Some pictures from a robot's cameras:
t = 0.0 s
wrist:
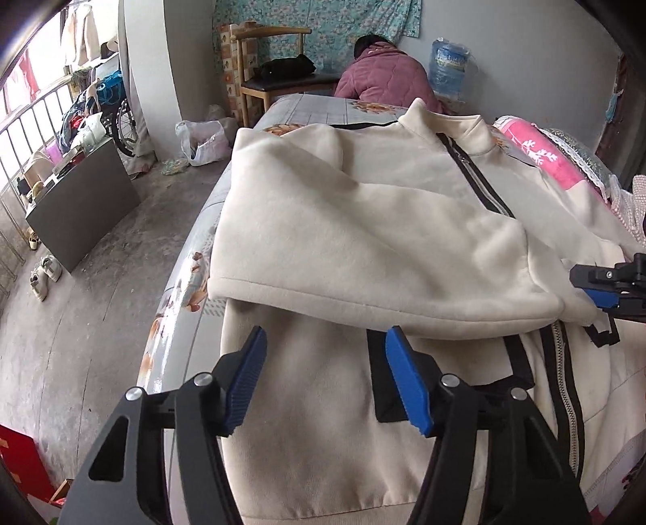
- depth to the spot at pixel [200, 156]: 1077 millimetres.
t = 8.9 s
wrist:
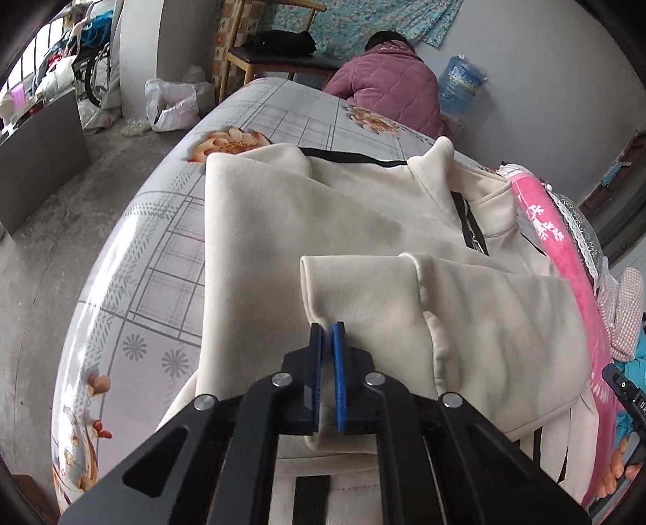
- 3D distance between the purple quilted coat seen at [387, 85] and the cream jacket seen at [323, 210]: 732 millimetres.
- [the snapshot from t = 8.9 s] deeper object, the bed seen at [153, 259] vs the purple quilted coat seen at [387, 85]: The purple quilted coat.
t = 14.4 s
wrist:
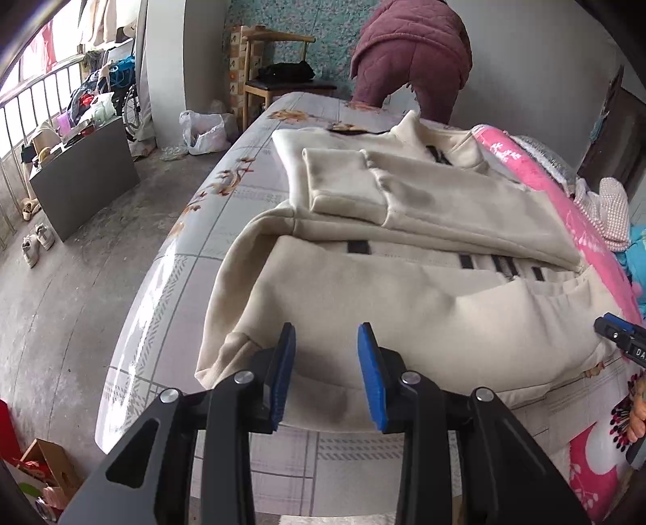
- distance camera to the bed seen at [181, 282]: 153 millimetres.
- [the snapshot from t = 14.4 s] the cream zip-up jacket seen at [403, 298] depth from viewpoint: 153 millimetres.
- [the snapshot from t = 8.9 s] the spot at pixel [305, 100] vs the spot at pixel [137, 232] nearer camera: The spot at pixel [137, 232].
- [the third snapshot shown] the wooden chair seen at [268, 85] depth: 900 millimetres.
